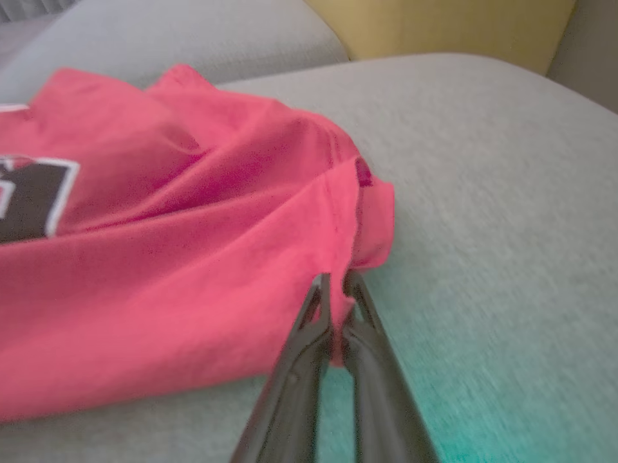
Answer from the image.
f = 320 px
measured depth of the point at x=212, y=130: 184 millimeters.
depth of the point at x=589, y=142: 188 millimeters.
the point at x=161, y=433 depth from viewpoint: 95 millimeters.
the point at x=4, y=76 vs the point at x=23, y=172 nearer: The point at x=23, y=172.
